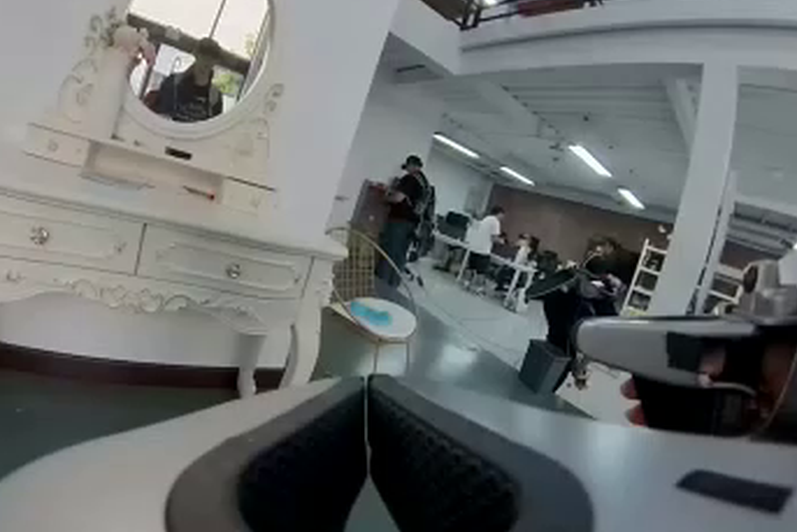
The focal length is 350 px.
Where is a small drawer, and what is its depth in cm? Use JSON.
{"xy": [191, 259], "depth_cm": 70.2}
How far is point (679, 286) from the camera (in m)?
1.630
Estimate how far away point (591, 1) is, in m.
2.527
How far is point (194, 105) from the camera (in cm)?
99.8
